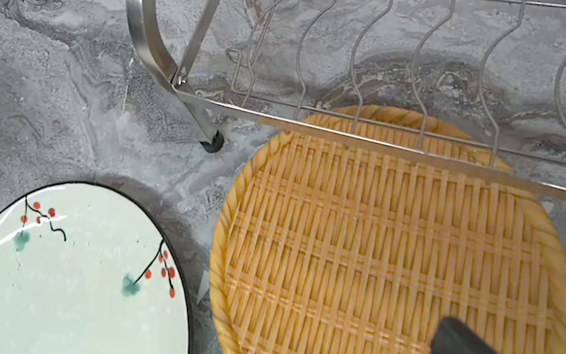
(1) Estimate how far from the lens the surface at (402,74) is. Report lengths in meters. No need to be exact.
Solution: 0.34 meters
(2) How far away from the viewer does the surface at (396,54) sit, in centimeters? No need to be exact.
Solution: 35 centimeters
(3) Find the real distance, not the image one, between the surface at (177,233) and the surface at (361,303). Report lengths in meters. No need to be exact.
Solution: 0.12 meters
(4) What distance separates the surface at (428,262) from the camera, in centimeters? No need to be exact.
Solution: 29 centimeters
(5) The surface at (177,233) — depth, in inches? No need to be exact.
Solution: 13 inches
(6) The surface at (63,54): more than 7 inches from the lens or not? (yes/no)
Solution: yes
